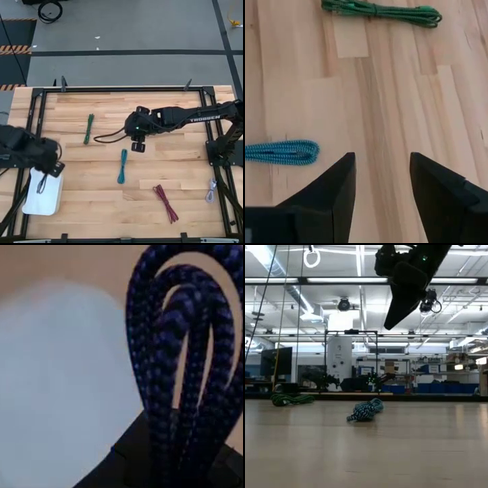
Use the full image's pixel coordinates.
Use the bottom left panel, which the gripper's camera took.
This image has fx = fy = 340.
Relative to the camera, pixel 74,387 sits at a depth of 27.6 centimetres.
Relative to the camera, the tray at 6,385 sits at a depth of 25.6 centimetres.
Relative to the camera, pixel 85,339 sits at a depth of 26.0 centimetres.
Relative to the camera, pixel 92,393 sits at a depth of 28.4 centimetres.
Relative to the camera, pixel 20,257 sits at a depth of 22.1 centimetres.
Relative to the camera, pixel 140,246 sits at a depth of 24.2 centimetres.
